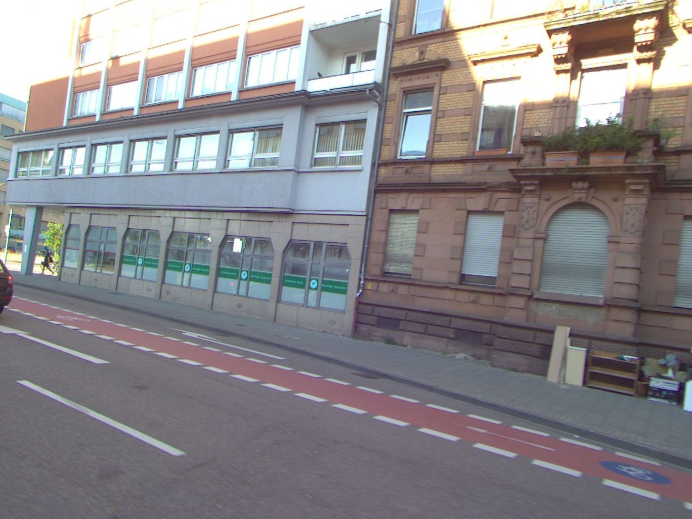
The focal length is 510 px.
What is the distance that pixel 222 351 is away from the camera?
37.5 ft

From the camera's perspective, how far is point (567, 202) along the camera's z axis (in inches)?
503

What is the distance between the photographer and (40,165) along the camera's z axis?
95.6ft

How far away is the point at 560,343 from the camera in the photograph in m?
12.1

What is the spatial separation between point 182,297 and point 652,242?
17.1m

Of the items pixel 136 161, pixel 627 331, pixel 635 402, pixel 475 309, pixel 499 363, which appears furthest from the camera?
pixel 136 161

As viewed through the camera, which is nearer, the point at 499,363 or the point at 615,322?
the point at 615,322

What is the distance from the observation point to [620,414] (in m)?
9.35

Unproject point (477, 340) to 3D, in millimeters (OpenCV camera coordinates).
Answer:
(3746, 2228, 14530)

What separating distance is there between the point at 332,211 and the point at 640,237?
9214mm

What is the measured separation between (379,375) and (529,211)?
225 inches

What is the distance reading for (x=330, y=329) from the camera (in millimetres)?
17199

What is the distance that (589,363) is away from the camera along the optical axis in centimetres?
1178

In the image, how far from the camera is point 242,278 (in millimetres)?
19714

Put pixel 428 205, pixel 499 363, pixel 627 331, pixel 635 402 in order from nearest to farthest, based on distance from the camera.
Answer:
pixel 635 402 → pixel 627 331 → pixel 499 363 → pixel 428 205

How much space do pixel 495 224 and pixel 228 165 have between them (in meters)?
11.1

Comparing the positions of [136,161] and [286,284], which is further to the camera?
[136,161]

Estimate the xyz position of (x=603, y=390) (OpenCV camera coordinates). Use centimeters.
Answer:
(571, 281, 1145)

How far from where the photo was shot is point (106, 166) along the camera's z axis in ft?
82.7

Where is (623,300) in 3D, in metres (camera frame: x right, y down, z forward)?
(6.27, 0.90, 11.79)

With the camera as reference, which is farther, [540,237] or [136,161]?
[136,161]

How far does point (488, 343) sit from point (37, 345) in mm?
10998

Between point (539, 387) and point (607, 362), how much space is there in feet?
6.08
